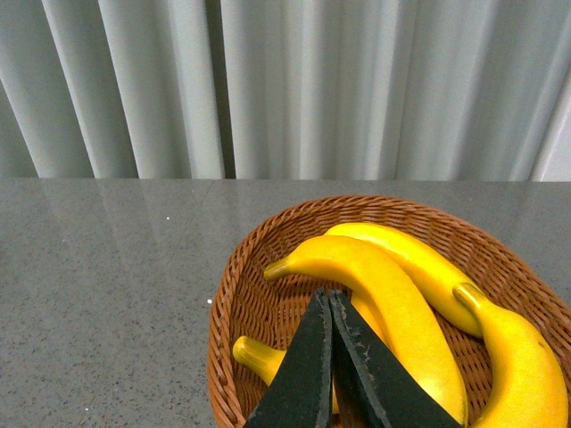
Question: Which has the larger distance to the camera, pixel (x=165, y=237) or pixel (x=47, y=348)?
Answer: pixel (x=165, y=237)

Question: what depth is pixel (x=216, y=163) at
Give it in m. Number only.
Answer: 0.624

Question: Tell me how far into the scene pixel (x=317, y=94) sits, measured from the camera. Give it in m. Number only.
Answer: 0.567

